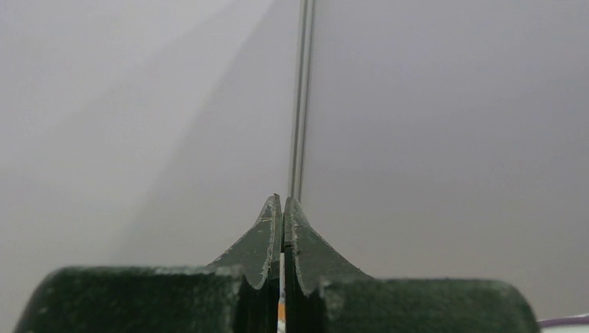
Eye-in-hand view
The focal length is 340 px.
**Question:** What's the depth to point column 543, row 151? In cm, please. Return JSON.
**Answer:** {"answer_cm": 67.6}

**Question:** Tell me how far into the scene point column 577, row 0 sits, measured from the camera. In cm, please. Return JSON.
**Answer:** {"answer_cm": 60.4}

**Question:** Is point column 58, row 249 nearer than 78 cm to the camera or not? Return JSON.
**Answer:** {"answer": true}

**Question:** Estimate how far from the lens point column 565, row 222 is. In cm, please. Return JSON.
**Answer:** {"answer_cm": 68.6}

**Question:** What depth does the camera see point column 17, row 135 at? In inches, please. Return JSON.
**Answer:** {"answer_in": 14.2}

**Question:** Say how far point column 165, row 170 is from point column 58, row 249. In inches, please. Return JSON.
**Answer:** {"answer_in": 7.3}

